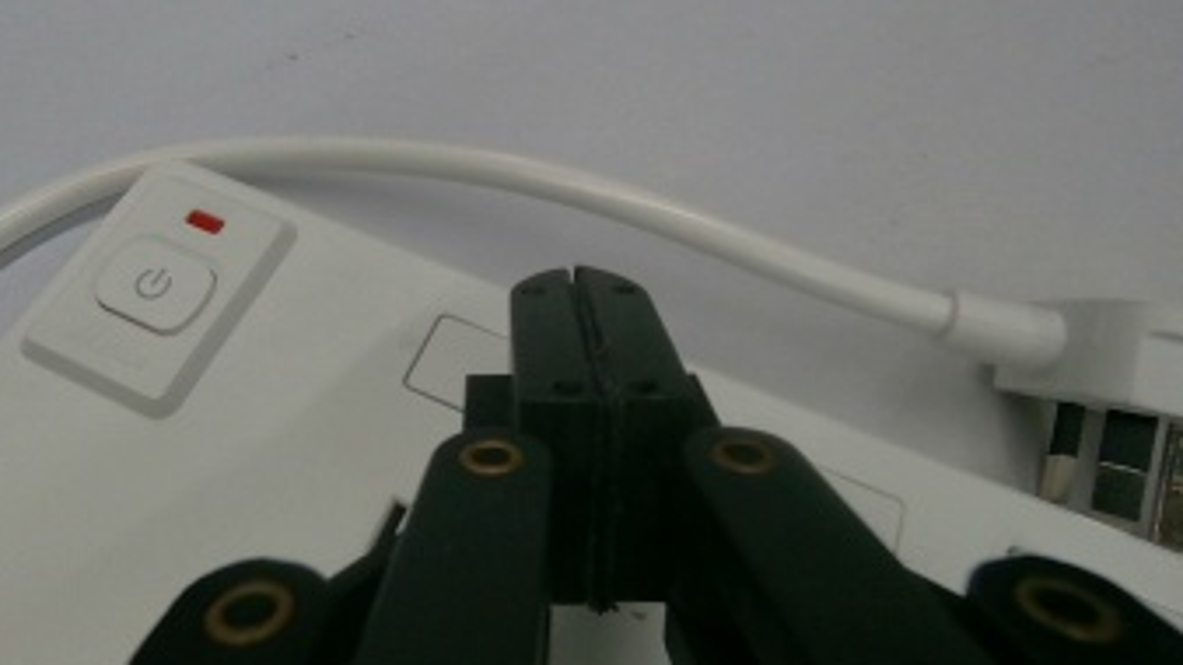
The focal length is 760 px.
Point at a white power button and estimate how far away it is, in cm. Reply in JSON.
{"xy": [155, 281], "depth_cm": 12.1}
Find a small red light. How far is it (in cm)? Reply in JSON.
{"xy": [208, 222], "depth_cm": 12.7}
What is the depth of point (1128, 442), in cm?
12.1
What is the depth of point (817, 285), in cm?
13.0
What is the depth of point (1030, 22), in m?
0.193
